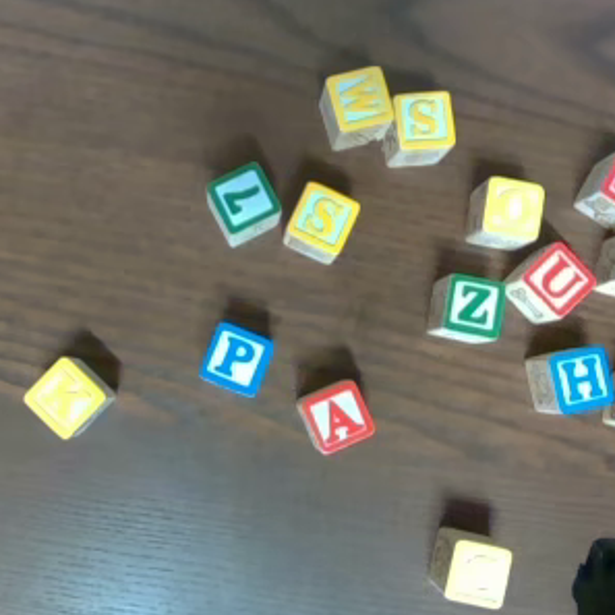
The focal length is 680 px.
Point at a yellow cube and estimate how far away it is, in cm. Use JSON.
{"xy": [324, 218], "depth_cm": 34.4}
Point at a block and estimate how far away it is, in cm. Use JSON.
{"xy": [71, 394], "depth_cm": 33.3}
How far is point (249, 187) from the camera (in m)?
0.344
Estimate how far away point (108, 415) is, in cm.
36.3
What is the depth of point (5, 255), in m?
0.367
